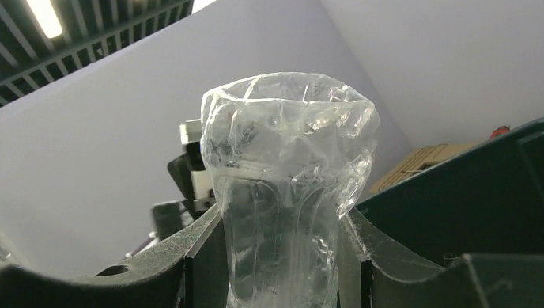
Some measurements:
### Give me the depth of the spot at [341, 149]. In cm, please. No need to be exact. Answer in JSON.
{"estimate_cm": 13}

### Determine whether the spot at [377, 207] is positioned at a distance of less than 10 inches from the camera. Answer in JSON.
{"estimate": false}

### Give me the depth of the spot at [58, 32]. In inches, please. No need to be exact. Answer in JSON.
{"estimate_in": 122}

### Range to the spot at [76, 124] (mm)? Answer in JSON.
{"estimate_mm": 868}

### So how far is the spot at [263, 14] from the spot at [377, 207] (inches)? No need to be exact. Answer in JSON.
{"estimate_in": 29}

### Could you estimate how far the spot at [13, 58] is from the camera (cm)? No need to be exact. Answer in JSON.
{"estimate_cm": 317}

